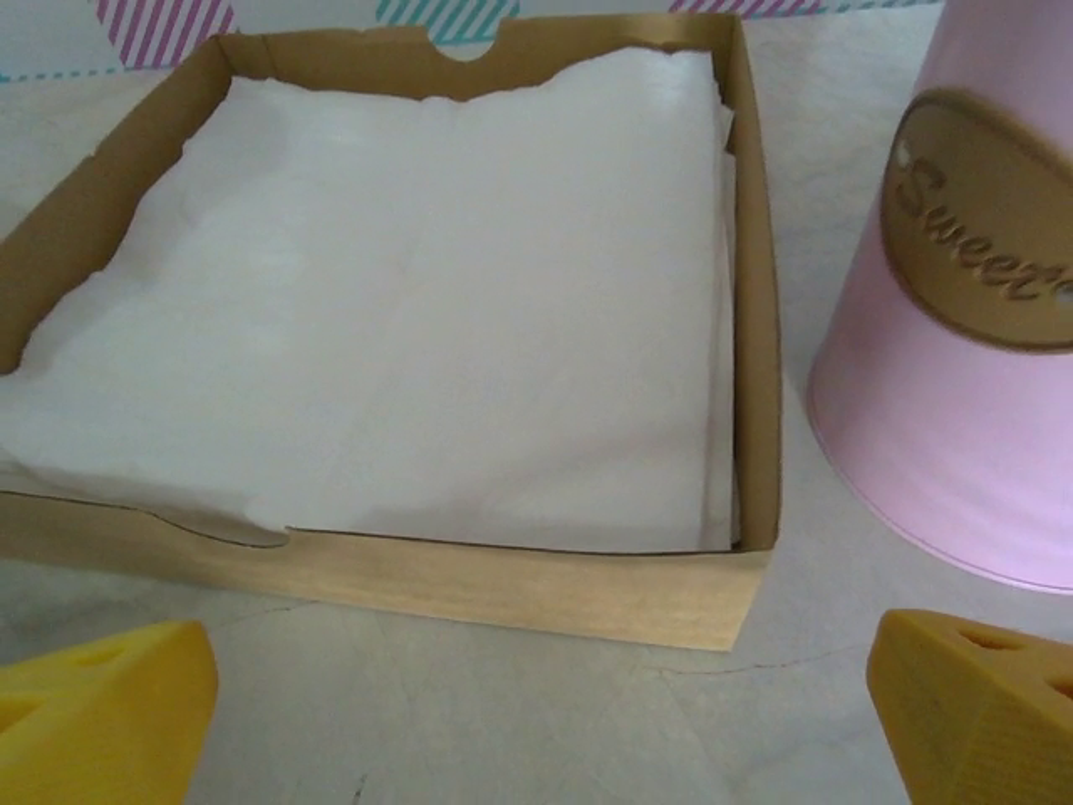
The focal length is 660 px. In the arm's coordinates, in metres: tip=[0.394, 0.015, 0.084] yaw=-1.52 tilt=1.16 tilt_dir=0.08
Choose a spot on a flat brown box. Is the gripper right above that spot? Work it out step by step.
Flat brown box: at (503, 577)
Where the gripper would land: (563, 765)
Error right in the image ≈ -0.010 m
Error up in the image ≈ 0.027 m
Image right, in the arm's axes = (cos(yaw), sin(yaw)) = (cos(-1.52), sin(-1.52)) = (0.051, -0.999)
Image up, in the arm's axes = (-sin(yaw), cos(yaw)) = (0.999, 0.051)
Move = error right · image right + error up · image up = -0.010 · (0.051, -0.999) + 0.027 · (0.999, 0.051) = (0.026, 0.011) m
Goal = tip + move = (0.394, 0.015) + (0.026, 0.011) = (0.420, 0.026) m
Length of the move = √(0.026² + 0.011²) = 0.028 m
Lined up (within 0.02 m)? 0.028 ≥ 0.02, so no
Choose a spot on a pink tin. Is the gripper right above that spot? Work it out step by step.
Pink tin: at (956, 420)
Where the gripper would land: (563, 765)
Error right in the image ≈ 0.087 m
Error up in the image ≈ 0.053 m
Image right, in the arm's axes = (cos(yaw), sin(yaw)) = (cos(-1.52), sin(-1.52)) = (0.051, -0.999)
Image up, in the arm's axes = (-sin(yaw), cos(yaw)) = (0.999, 0.051)
Move = error right · image right + error up · image up = 0.087 · (0.051, -0.999) + 0.053 · (0.999, 0.051) = (0.057, -0.084) m
Goal = tip + move = (0.394, 0.015) + (0.057, -0.084) = (0.451, -0.069) m
Length of the move = √(0.057² + (-0.084)²) = 0.102 m
Lined up (within 0.02 m)? 0.102 ≥ 0.02, so no
